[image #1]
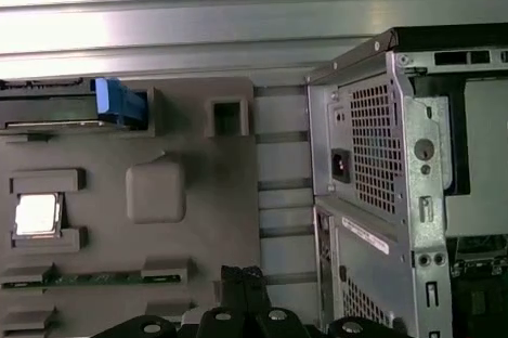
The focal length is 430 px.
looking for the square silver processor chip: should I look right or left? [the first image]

Left

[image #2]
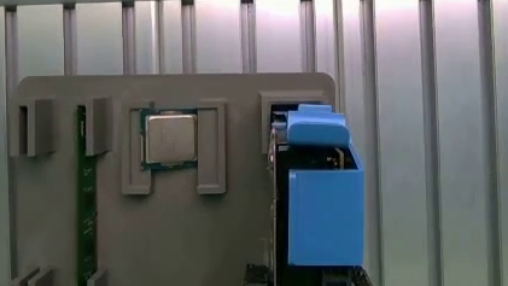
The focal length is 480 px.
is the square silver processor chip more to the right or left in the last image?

Left

